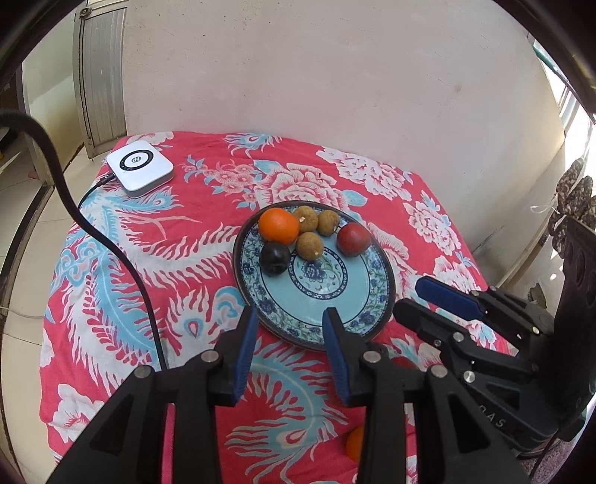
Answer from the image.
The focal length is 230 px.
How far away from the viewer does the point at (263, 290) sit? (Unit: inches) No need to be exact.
It's 7 inches away.
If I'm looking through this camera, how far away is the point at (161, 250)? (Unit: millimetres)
171 millimetres or so.
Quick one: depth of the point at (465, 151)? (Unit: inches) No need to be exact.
Maybe 15 inches.
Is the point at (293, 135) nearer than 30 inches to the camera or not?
yes
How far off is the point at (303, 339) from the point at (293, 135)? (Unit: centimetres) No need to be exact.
That's roughly 29 centimetres.
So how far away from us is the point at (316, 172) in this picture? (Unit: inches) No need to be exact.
Its depth is about 11 inches.
